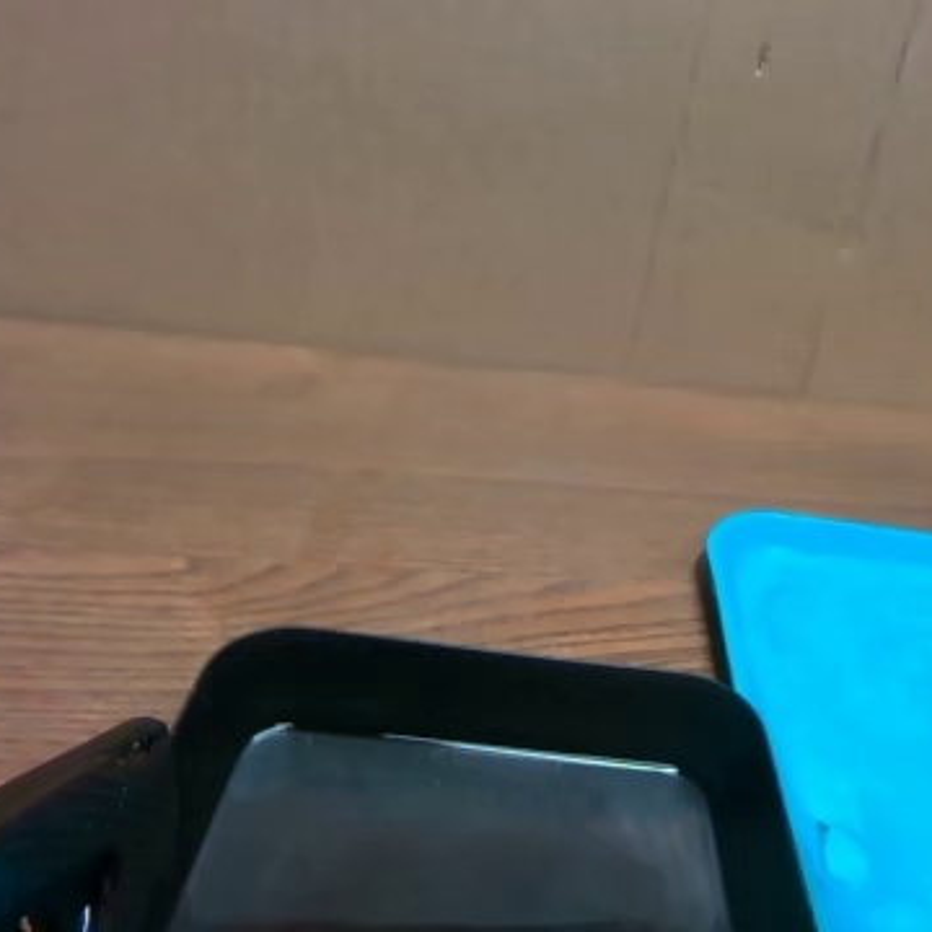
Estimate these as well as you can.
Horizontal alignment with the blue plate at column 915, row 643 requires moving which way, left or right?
Right, no doubt.
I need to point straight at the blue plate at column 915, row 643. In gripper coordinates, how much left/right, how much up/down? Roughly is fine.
Shift 16cm to the right and 18cm down.
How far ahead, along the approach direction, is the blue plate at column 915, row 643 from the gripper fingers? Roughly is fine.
About 26cm along the axis.
